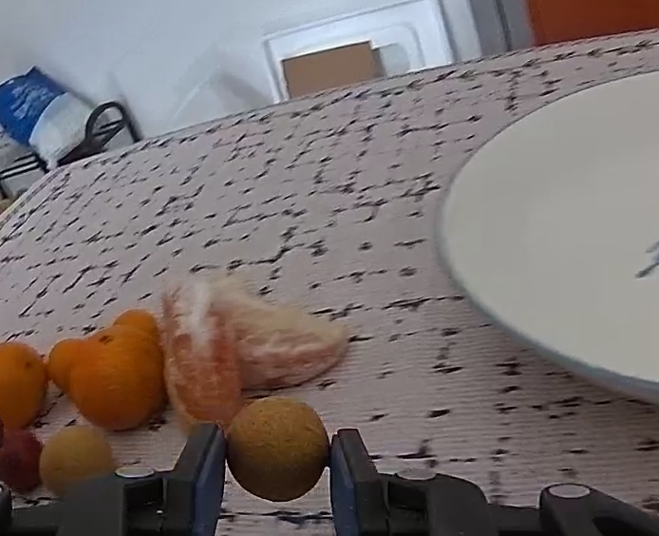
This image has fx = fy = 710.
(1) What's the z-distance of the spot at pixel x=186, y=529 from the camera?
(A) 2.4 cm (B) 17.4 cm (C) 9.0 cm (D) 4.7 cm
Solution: C
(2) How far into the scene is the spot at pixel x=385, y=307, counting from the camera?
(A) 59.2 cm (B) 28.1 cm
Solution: B
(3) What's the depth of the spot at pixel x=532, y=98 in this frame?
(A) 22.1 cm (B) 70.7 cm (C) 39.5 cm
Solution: C
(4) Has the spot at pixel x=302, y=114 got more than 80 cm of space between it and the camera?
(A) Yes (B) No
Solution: B
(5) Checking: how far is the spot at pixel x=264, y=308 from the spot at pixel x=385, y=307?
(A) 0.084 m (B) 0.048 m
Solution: B
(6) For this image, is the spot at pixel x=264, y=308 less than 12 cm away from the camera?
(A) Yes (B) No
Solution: B
